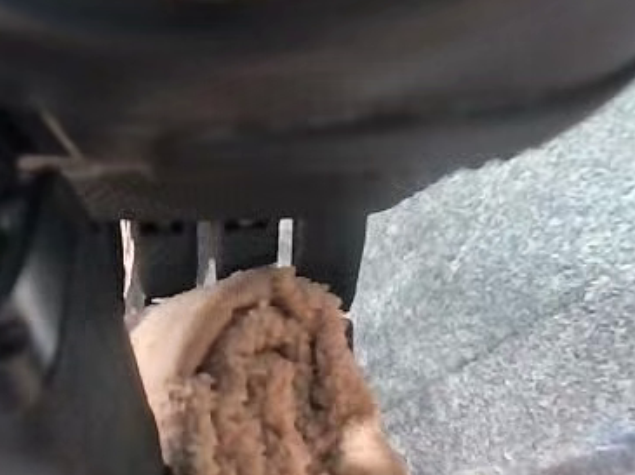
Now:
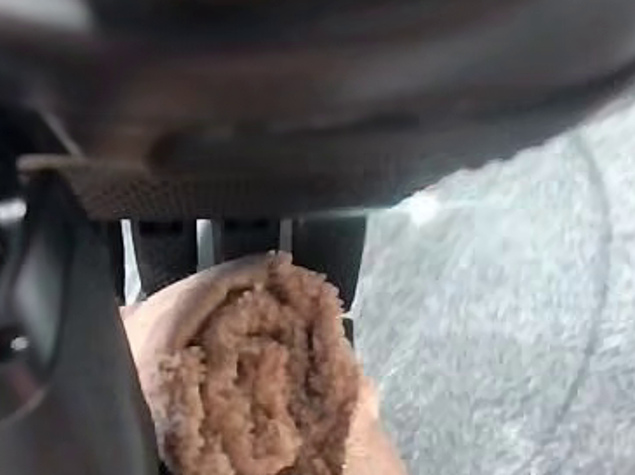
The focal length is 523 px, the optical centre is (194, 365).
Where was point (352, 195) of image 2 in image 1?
on the gripper
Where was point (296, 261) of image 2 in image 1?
moved
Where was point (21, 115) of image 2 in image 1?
on the gripper
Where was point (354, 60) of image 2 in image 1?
on the gripper
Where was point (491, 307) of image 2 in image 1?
hidden
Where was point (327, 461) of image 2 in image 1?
moved
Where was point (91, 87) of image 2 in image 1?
on the gripper
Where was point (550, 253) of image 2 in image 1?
out of view
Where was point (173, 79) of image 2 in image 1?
on the gripper
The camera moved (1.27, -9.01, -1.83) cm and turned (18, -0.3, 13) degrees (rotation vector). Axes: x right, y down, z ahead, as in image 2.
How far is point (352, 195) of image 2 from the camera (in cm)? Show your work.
Match in image 1: it moves with the camera, so can't triangulate
Depth ~ 7.4 cm
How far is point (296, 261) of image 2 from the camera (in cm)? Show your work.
Match in image 1: it moved, so can't triangulate
Depth ~ 12.4 cm
